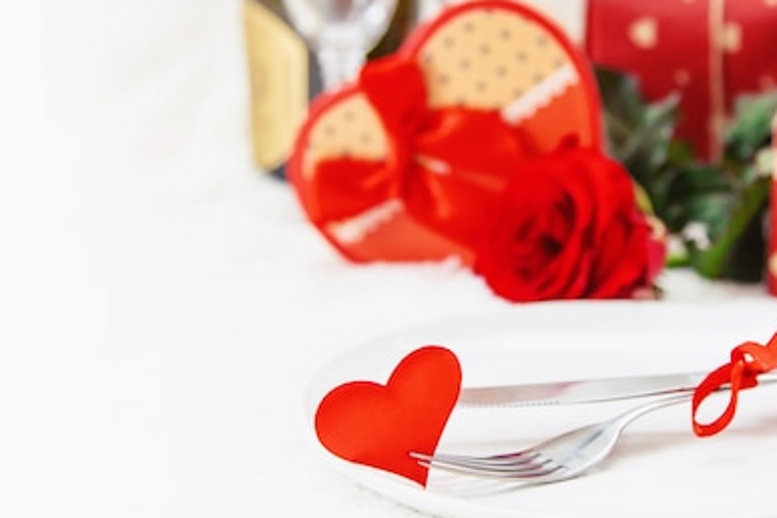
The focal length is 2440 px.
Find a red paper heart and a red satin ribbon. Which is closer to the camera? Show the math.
Red paper heart: pixel (392, 414), depth ≈ 82.8 cm
Red satin ribbon: pixel (422, 157), depth ≈ 112.2 cm
Compare the depths: 82.8 < 112.2
Closer: red paper heart
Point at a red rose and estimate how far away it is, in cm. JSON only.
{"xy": [571, 231], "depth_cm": 102.9}
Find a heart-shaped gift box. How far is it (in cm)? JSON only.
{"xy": [442, 131], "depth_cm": 112.4}
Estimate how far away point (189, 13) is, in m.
1.50
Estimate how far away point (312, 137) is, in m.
1.13
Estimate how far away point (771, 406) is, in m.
0.90
